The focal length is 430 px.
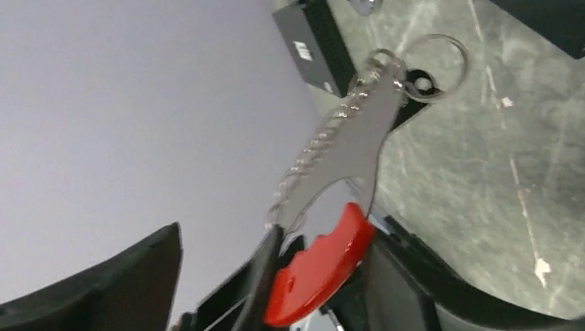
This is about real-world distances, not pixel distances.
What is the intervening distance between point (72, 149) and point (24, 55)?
154mm

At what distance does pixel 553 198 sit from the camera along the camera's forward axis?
0.239 meters

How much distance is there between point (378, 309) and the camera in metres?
0.127

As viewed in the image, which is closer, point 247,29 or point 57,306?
point 57,306

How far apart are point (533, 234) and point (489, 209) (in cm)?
4.5

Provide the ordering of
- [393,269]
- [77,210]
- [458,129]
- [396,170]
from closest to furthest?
[393,269] → [458,129] → [396,170] → [77,210]

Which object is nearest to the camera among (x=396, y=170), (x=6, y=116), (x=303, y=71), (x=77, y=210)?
(x=396, y=170)

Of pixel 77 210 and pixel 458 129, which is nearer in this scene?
pixel 458 129

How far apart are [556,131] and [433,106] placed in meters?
0.119

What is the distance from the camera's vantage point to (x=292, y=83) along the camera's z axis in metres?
0.745

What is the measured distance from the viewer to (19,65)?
641mm

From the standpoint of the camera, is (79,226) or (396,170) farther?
(79,226)

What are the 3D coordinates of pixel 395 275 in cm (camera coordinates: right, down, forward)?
(2.5, 2.7, 10.6)

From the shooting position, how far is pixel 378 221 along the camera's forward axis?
0.697 meters

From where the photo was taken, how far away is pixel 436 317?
7.8 centimetres

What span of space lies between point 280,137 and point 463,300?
70.1 cm

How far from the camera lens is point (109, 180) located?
0.722 meters

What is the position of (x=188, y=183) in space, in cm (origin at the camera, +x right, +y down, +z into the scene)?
(-18.3, 3.3, 75.7)

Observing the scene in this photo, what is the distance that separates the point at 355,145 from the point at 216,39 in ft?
1.952

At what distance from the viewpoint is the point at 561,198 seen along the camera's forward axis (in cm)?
23.2

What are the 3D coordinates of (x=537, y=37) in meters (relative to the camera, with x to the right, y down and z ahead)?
(0.107, -0.056, 0.189)

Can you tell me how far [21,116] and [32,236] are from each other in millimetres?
204

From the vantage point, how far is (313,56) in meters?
0.477
